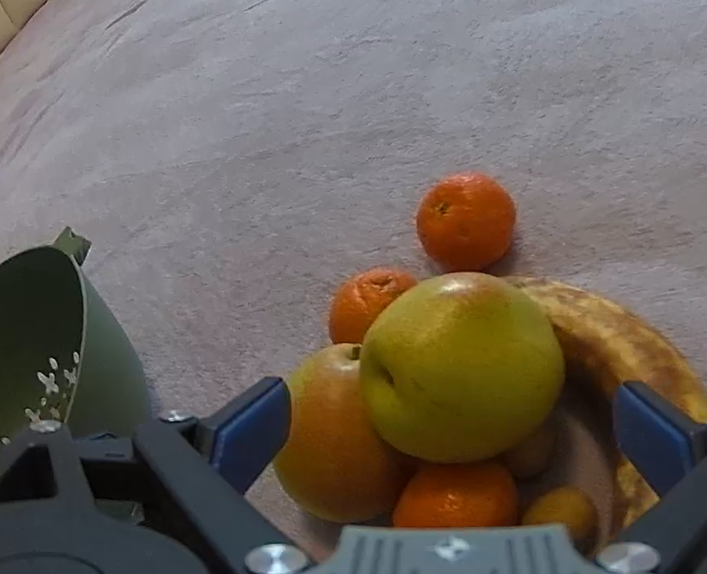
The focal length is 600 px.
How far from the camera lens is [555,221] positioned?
0.879 feet

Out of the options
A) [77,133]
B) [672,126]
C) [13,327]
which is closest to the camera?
[672,126]

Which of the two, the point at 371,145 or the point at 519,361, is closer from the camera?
the point at 519,361

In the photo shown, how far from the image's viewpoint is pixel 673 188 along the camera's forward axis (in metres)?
0.25

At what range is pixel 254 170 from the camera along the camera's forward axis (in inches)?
15.81

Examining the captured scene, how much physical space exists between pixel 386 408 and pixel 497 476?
0.05 meters

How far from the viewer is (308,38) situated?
49.3 cm

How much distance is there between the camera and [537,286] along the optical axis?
0.23m

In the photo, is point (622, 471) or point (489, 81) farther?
point (489, 81)

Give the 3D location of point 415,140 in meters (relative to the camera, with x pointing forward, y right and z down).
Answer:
(0.347, 0.036, -0.087)

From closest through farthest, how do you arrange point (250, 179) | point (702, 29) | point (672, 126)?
point (672, 126) < point (702, 29) < point (250, 179)

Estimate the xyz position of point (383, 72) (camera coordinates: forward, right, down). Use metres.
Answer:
(0.406, 0.018, -0.151)

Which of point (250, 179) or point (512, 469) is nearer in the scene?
point (512, 469)

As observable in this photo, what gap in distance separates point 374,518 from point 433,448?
0.211 feet

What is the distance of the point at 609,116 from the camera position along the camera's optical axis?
290 mm

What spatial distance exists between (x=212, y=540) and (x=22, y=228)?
1.847ft

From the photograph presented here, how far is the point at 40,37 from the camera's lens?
1.05 metres

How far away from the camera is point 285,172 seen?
15.15 inches

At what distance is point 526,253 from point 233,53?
0.40 m

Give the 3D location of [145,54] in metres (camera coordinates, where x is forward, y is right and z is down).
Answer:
(0.657, -0.260, -0.271)

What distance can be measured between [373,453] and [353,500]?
0.02 meters

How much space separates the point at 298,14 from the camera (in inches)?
21.10

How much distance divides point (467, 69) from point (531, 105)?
0.07m
